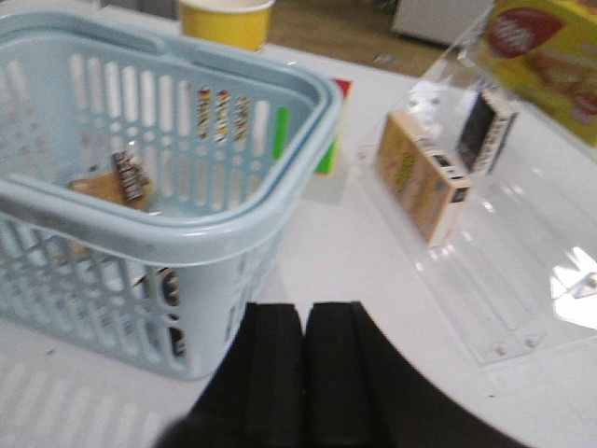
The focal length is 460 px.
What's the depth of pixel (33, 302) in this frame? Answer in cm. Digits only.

35.0

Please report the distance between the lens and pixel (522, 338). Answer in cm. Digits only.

39.8

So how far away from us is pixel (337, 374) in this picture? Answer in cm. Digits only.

8.7

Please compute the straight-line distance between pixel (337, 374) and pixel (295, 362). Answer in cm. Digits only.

0.8

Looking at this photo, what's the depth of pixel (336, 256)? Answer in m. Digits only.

0.484

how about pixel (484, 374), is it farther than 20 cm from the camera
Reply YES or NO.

YES

